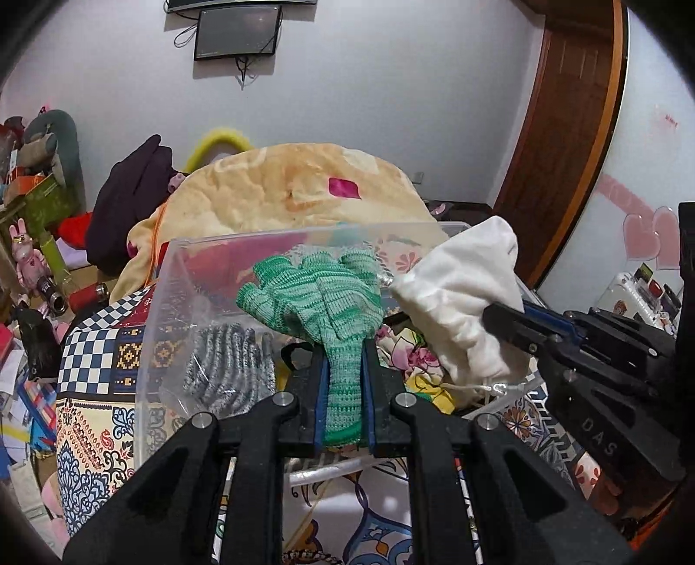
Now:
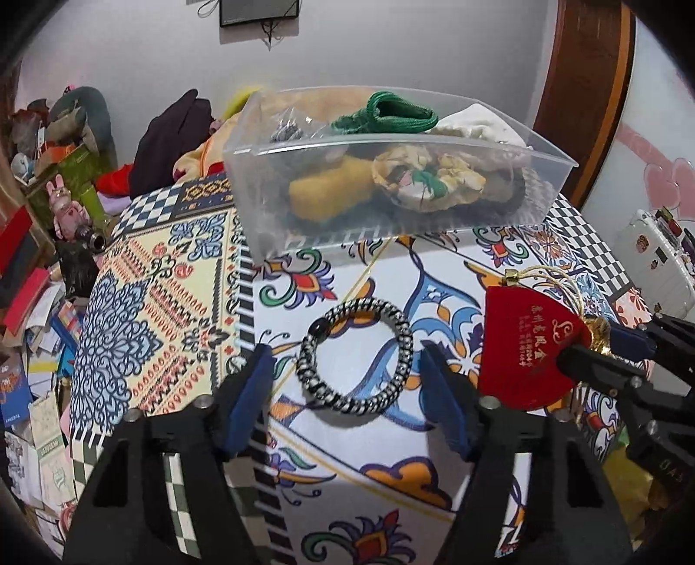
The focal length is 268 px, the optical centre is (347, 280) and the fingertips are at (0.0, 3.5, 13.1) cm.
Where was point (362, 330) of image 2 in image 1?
out of view
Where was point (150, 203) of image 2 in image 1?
[87, 354]
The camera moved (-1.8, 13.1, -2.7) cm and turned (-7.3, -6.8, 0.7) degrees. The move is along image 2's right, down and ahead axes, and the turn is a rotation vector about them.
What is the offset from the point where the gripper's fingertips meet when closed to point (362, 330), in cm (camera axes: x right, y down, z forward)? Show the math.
Same point in image 1: out of view, so can't triangulate
Estimated depth ≈ 13.5 cm
Right of the camera = (x - centre x) · depth / focal length = (362 - 347) · 13.5 / 268 = 0.8 cm
Down from the camera = (y - centre y) · depth / focal length = (330 - 280) · 13.5 / 268 = 2.5 cm
Offset = (right, down, depth) - fingertips = (0.8, 2.5, 13.5) - (0.0, 3.5, 13.1) = (0.8, -1.0, 0.4) cm
Between the fingers? maybe
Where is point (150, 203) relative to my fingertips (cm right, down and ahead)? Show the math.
Same point in image 1: (87, 354)
Lens distortion: too large to triangulate
Estimated depth ≈ 21.3 cm
Right of the camera ≈ -20.5 cm
Down from the camera ≈ -8.1 cm
Offset = (right, down, depth) - fingertips = (-20.5, -8.1, 21.3) - (0.0, 3.5, 13.1) = (-20.5, -11.6, 8.2) cm
Between the fingers? no
